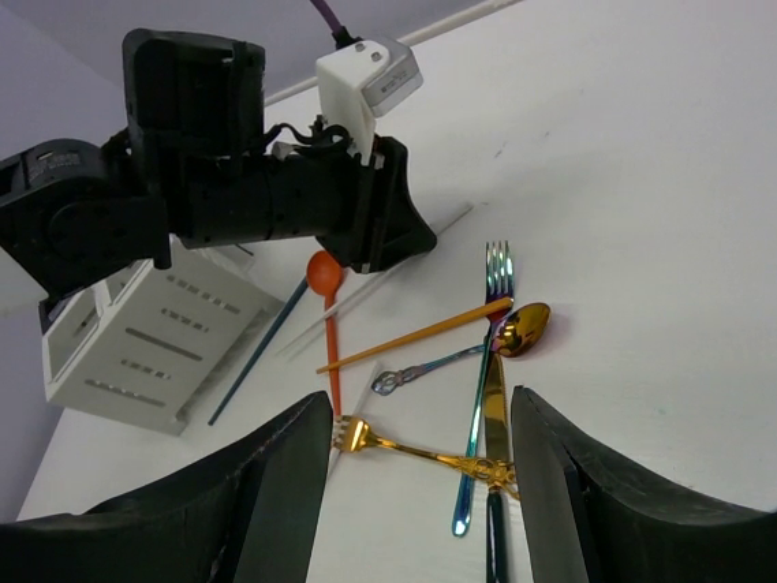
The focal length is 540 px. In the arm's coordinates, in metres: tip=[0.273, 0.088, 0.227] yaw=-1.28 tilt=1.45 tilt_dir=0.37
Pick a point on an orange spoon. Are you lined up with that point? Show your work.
Orange spoon: pixel (322, 269)
Where the gripper would land if lowered vertically: (634, 527)
Error right in the picture ≈ -0.231 m
Error up in the picture ≈ 0.254 m
Picture right, in the arm's axes = (cos(yaw), sin(yaw)) = (cos(-1.28), sin(-1.28)) = (0.287, -0.958)
Picture up, in the arm's axes = (-sin(yaw), cos(yaw)) = (0.958, 0.287)
Move = error right × picture right + error up × picture up = -0.231 × (0.287, -0.958) + 0.254 × (0.958, 0.287) = (0.177, 0.294) m
Goal = tip + move = (0.273, 0.088) + (0.177, 0.294) = (0.450, 0.382) m
Length of the move = √(0.177² + 0.294²) = 0.343 m
Lined up (within 0.02 m)? 0.343 ≥ 0.02, so no
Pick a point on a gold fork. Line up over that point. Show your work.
Gold fork: pixel (352, 433)
Where the gripper would land if lowered vertically: (634, 527)
Error right in the picture ≈ -0.187 m
Error up in the picture ≈ 0.086 m
Picture right, in the arm's axes = (cos(yaw), sin(yaw)) = (cos(-1.28), sin(-1.28)) = (0.287, -0.958)
Picture up, in the arm's axes = (-sin(yaw), cos(yaw)) = (0.958, 0.287)
Move = error right × picture right + error up × picture up = -0.187 × (0.287, -0.958) + 0.086 × (0.958, 0.287) = (0.029, 0.204) m
Goal = tip + move = (0.273, 0.088) + (0.029, 0.204) = (0.302, 0.292) m
Length of the move = √(0.029² + 0.204²) = 0.206 m
Lined up to begin with (within 0.02 m)? 0.206 ≥ 0.02, so no
